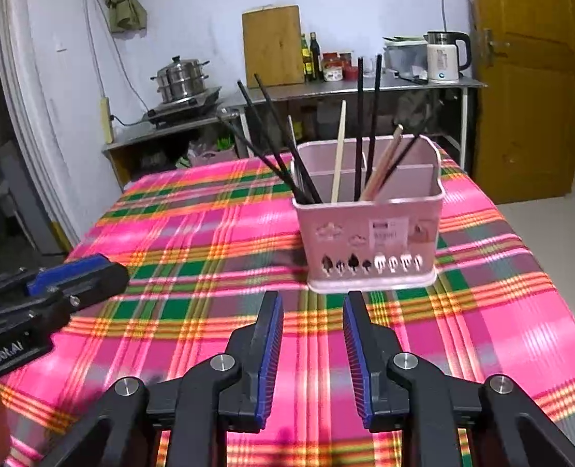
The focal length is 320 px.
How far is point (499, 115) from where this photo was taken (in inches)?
49.46

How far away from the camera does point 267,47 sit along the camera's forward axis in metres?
1.49

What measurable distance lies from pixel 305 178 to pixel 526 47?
1.60 meters

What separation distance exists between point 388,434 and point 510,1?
1735mm

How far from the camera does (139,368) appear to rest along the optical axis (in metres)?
0.30

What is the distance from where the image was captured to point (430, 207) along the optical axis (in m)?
0.28

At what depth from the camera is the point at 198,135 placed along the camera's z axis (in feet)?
4.84

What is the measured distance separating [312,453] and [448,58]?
142.3cm

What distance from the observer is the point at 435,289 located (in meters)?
0.32

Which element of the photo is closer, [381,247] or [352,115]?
[381,247]

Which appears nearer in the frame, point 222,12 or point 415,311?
point 415,311

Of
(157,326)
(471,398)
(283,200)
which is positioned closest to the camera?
(471,398)

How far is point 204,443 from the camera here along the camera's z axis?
0.176ft

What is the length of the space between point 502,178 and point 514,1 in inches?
38.79

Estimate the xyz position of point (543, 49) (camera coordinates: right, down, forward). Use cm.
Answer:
(129.2, -93.9, 101.7)

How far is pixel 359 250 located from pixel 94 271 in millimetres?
245

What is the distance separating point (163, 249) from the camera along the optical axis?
482 millimetres

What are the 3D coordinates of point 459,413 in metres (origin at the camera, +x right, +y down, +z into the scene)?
(0.042, 0.046, 0.062)

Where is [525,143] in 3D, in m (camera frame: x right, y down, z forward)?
(1.284, -0.484, 1.327)

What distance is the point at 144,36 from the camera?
148.6 cm

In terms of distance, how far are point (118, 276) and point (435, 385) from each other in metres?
0.17

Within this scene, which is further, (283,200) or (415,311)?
(283,200)

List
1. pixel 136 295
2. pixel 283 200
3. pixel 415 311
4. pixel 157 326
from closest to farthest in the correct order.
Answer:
pixel 415 311 → pixel 157 326 → pixel 136 295 → pixel 283 200
